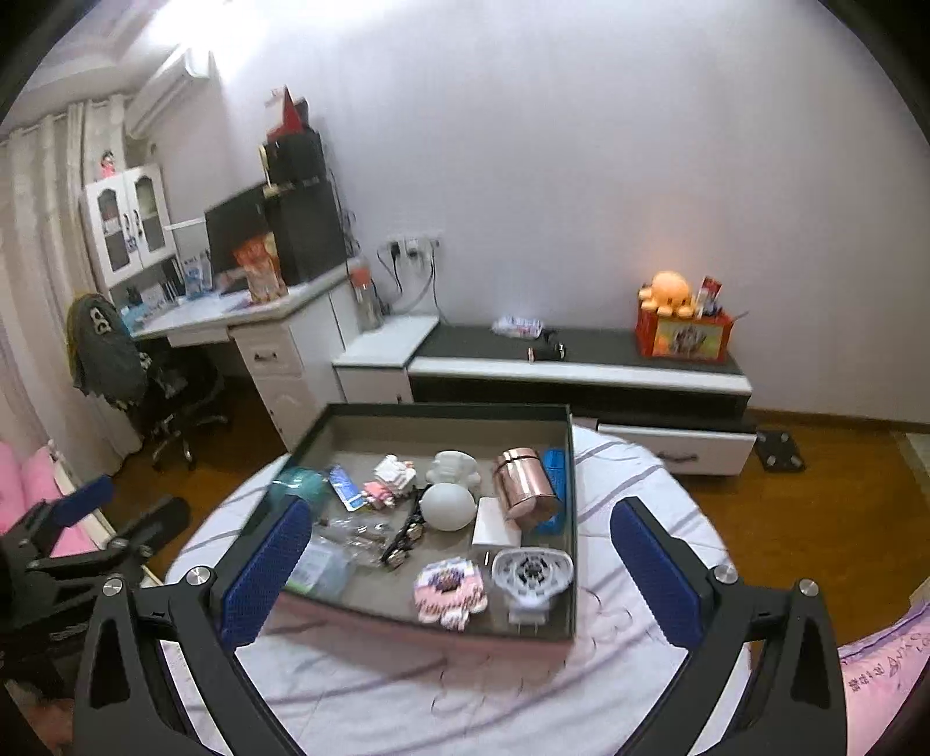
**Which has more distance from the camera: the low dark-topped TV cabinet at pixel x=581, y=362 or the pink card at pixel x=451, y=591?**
The low dark-topped TV cabinet, by depth.

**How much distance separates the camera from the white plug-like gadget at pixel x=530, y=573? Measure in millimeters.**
It's about 233 millimeters away.

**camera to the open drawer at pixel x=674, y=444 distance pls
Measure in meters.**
The depth is 1.013 meters.

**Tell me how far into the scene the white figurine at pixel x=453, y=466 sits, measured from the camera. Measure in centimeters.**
Somewhere near 31.0 centimeters.

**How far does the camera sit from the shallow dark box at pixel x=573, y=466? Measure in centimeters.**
About 29.2 centimeters from the camera.

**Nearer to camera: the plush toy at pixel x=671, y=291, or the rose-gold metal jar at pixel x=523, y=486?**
Should be the rose-gold metal jar.

